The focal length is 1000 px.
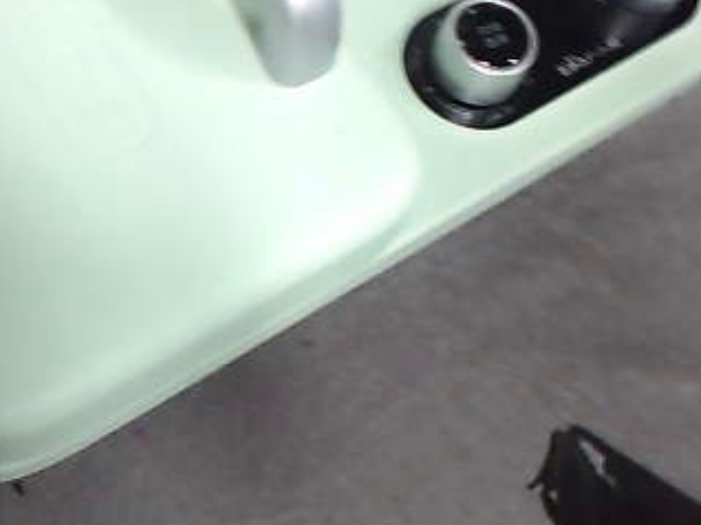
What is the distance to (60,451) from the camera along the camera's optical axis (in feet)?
0.914

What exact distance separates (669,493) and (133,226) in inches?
7.61

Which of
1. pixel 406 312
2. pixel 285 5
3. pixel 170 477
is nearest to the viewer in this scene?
pixel 285 5

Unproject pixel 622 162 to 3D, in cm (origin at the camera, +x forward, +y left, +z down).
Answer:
(42.7, -11.3, -4.2)

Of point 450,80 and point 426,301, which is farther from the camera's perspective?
point 426,301

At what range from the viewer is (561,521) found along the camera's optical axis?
12.1 centimetres

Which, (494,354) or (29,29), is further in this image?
(494,354)

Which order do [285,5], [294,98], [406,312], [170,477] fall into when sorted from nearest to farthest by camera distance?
1. [285,5]
2. [294,98]
3. [170,477]
4. [406,312]

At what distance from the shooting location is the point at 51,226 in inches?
10.53

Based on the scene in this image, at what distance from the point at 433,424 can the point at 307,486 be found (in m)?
0.052

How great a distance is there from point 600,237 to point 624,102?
0.212 feet

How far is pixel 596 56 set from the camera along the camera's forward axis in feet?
1.211

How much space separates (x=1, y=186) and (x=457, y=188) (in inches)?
5.82

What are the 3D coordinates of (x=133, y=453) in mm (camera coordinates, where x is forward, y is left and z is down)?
(339, 74, 65)

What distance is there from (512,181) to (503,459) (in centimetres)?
10.1

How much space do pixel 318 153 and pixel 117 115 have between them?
59mm

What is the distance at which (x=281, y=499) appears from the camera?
34.5cm

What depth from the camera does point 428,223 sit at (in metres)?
0.329

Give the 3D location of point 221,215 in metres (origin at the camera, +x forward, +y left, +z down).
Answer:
(0.279, 0.036, -0.013)

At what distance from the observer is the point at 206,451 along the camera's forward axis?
34.5 centimetres

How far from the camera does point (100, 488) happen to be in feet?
1.091

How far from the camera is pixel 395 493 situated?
356 mm

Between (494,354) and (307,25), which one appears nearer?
(307,25)
